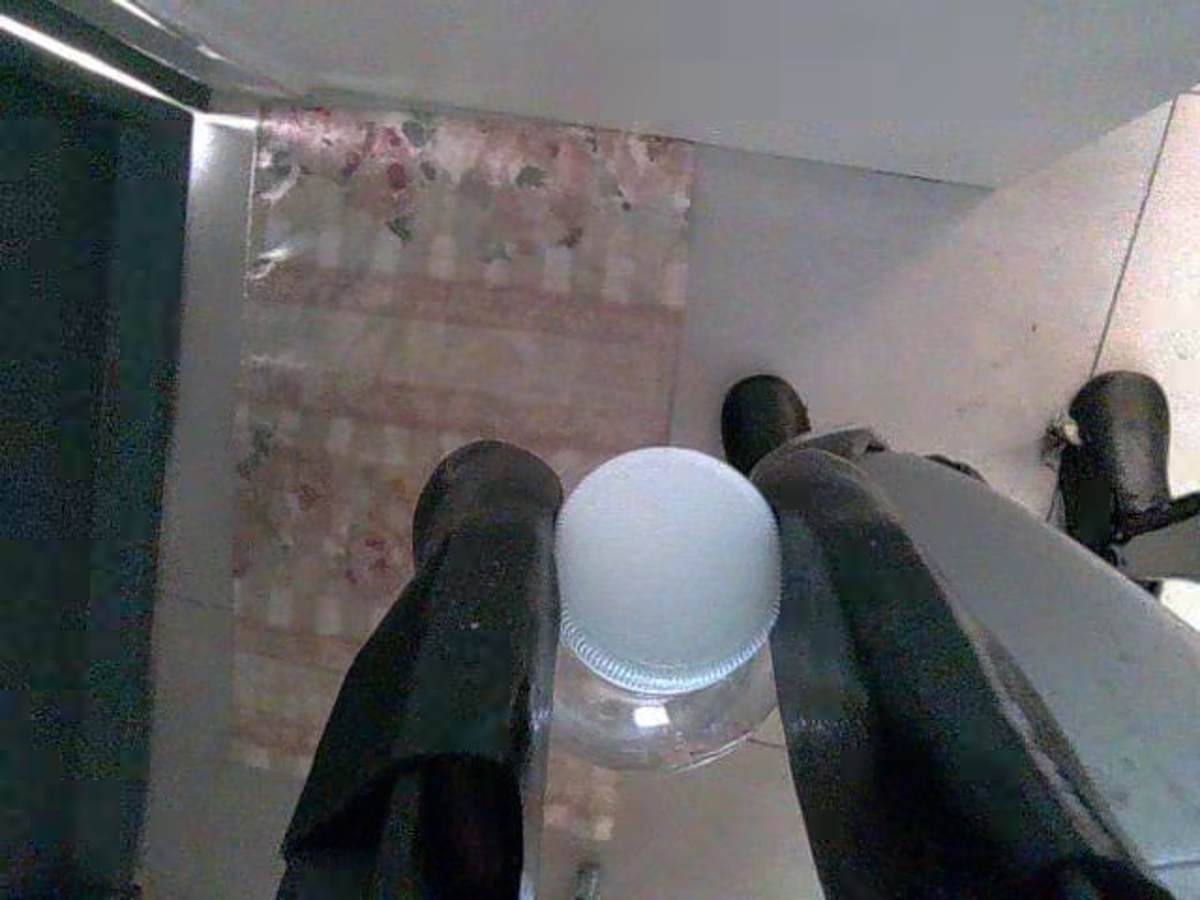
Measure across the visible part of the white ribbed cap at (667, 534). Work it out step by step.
True size ≈ 2.8 cm
Edges: (667, 449), (667, 692)
Size in pixels = 692 - 449 = 243 px
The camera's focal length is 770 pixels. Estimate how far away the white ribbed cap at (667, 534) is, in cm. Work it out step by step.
Distance from the camera = focal length × true size / size in pixels = 770 × 2.8 / 243 = 8.9 cm
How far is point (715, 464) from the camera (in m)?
0.091
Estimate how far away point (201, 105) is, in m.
0.655
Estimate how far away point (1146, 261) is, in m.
0.589
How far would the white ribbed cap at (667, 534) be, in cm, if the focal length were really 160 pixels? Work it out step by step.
Distance from the camera = focal length × true size / size in pixels = 160 × 2.8 / 243 = 1.8 cm
